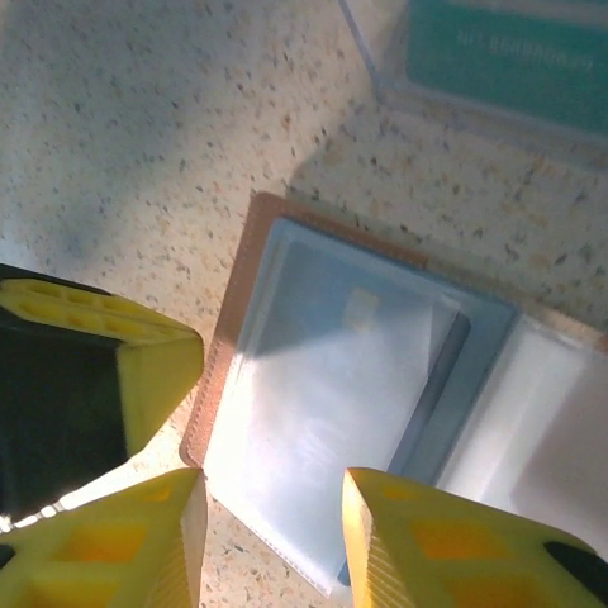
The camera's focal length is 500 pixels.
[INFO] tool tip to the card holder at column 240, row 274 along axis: 8.5 cm
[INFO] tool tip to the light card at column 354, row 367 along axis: 4.2 cm
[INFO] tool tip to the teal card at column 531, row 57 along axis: 4.1 cm
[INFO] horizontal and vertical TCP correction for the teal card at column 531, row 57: 5.1 cm right and 7.4 cm up
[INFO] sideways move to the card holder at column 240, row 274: 1.1 cm left
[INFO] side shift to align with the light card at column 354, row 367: 2.1 cm right
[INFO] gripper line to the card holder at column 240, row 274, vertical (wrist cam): 0.9 cm up
